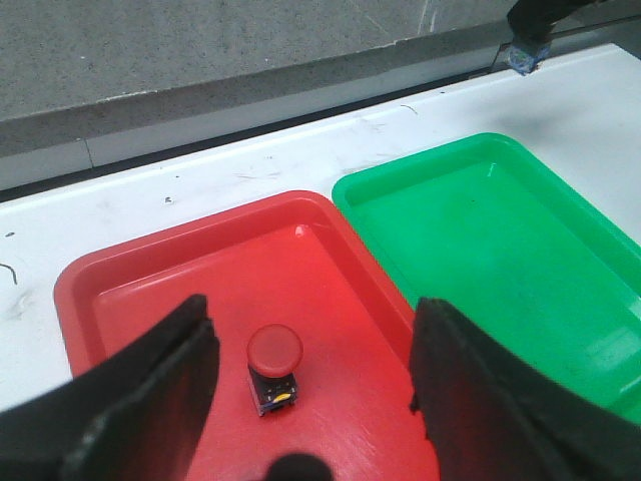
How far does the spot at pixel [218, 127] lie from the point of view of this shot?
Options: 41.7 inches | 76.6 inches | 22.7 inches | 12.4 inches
22.7 inches

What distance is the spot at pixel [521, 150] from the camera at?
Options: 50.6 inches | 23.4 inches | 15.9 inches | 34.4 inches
23.4 inches

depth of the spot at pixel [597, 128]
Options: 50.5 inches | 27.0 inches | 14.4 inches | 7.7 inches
27.0 inches

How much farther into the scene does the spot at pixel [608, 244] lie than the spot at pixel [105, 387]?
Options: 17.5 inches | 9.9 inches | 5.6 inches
17.5 inches

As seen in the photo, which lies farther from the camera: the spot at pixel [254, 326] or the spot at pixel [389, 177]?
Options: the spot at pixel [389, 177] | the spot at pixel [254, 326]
the spot at pixel [389, 177]

